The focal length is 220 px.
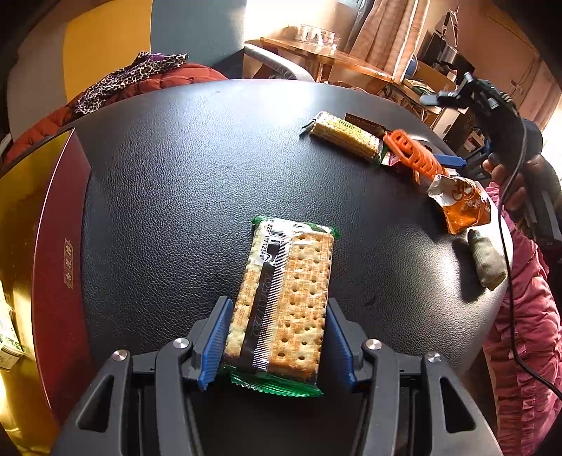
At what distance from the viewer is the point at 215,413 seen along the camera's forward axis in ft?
0.293

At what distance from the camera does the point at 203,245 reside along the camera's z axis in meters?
0.141

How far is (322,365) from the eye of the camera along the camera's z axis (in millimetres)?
114

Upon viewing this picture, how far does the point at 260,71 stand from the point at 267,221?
1.243m

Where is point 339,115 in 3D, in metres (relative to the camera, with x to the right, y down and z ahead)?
(0.102, -0.211, 0.295)

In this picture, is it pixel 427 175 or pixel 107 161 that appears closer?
pixel 107 161

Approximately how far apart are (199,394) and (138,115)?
32.9 centimetres

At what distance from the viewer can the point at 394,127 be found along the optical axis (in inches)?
13.22

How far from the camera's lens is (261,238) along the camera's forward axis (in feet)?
0.427

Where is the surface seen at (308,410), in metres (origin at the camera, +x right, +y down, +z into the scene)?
(0.019, 0.097, 0.098)

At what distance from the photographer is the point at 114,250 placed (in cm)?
12.4

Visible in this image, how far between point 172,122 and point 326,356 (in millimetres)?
286

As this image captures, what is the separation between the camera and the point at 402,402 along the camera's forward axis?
101 mm

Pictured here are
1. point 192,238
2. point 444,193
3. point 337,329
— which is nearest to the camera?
point 337,329

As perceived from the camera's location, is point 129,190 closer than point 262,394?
No

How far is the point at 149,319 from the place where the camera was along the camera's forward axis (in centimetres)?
10.9

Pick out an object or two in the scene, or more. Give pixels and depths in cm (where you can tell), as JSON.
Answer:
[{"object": "cracker packet", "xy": [288, 298], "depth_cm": 11.0}, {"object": "small grey-green tube", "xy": [487, 261]}, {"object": "black padded bench", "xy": [197, 168], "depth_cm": 17.6}]

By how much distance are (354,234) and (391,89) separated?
1.622m
